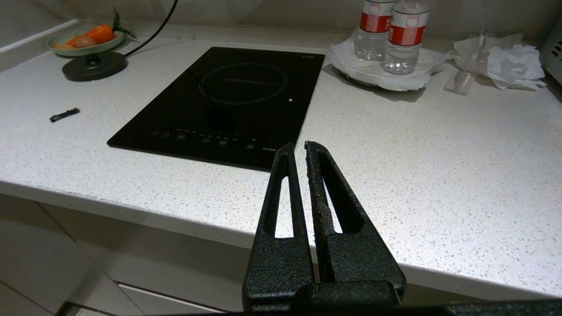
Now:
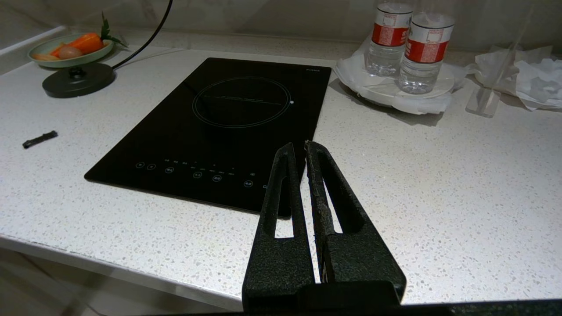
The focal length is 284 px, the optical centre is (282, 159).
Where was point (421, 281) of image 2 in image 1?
[394, 217]
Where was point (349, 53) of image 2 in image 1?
[340, 41]
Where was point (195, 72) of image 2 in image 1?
[200, 59]
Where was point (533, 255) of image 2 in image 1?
[488, 198]
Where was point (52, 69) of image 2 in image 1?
[68, 57]
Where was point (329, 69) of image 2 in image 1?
[323, 56]
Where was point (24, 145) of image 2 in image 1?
[51, 120]
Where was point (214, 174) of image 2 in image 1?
[220, 139]
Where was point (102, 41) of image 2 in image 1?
[113, 32]
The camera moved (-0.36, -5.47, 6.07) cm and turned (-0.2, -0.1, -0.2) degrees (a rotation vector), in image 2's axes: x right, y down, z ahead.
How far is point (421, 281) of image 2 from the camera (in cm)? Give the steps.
Same point in image 1: (394, 217)
Lens distortion: small
Without the rotation = (394, 217) rotated by (0.2, 0.1, 0.2) degrees = (394, 216)
Parallax in y = 216 − 281 = -65 px
Pixels from centre = 216 − 159 = 57 px
Depth = (focal length × move down − pixels from centre × move ahead) ÷ parallax = (284 × (-5.47) − 57 × 6.07) ÷ (-65) = (-1553.48 − 345.99) ÷ (-65) = -1899.47 ÷ (-65) = 29.2 cm
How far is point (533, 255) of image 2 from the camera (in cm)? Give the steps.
Same point in image 1: (488, 198)
Lens distortion: small
Without the rotation = (488, 198) rotated by (0.2, 0.1, 0.2) degrees = (489, 198)
Parallax in y = 198 − 255 = -57 px
Pixels from centre = 198 − 159 = 39 px
Depth = (focal length × move down − pixels from centre × move ahead) ÷ parallax = (284 × (-5.47) − 39 × 6.07) ÷ (-57) = (-1553.48 − 236.73) ÷ (-57) = -1790.21 ÷ (-57) = 31.4 cm
